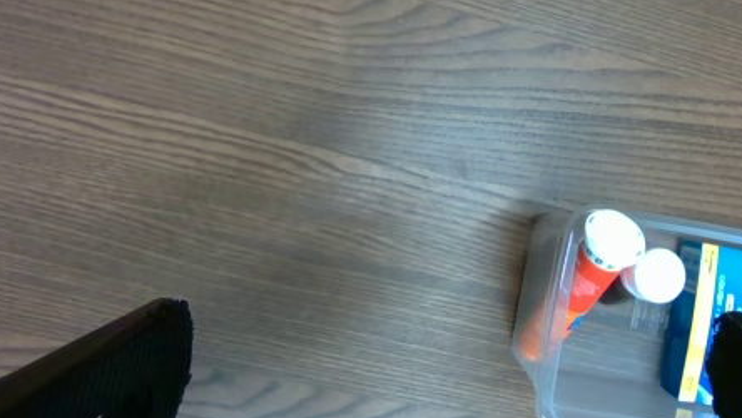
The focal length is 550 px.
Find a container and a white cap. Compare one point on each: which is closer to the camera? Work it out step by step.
Container: at (600, 395), depth ≈ 40.3 cm
White cap: at (652, 280), depth ≈ 29.4 cm
Comparison: 29.4 < 40.3
Closer: white cap
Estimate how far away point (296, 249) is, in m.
0.38
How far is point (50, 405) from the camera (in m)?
0.06
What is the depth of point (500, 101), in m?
0.41
